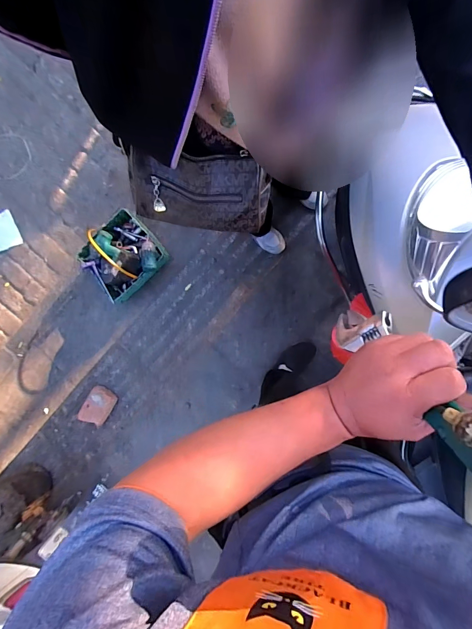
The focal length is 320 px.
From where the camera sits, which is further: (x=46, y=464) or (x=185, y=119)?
(x=46, y=464)

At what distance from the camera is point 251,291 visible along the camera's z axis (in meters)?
1.42

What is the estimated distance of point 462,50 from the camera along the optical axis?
34.1 cm

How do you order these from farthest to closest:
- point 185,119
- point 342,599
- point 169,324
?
point 169,324
point 185,119
point 342,599

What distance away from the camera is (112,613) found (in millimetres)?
221

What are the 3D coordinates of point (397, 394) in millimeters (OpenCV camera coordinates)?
(152, 74, 303)

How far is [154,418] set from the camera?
1.52 metres

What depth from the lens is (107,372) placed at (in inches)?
60.56

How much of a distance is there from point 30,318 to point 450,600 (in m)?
1.77

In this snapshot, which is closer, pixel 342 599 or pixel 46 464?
pixel 342 599

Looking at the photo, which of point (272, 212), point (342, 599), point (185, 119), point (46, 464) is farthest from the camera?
point (46, 464)

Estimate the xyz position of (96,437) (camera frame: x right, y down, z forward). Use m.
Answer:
(-0.656, 0.580, 1.550)

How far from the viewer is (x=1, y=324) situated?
155.5 centimetres

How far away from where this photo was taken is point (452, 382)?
285 mm

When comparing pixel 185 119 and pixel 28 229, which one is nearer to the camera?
pixel 185 119

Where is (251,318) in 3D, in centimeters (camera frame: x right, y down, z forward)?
(6.9, 1.7, 142.9)

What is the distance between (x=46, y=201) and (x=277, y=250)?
1.16 m

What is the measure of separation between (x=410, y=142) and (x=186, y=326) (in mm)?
1061

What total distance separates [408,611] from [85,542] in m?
0.25

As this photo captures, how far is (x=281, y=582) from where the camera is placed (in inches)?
9.54

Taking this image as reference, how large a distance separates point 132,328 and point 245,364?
21.60 inches

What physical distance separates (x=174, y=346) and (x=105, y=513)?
1.21 meters

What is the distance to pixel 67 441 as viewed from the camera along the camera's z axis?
1.57 meters
